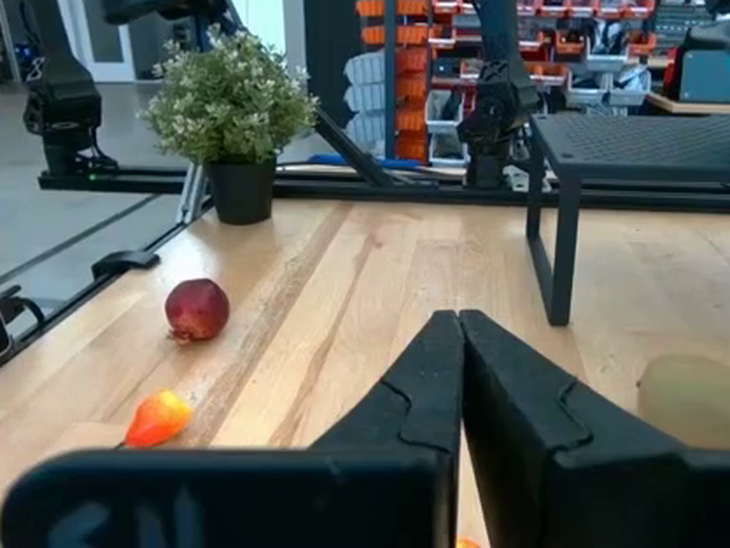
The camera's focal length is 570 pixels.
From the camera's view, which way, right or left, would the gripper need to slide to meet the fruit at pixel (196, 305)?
left
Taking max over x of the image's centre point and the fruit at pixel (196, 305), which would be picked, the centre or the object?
the centre
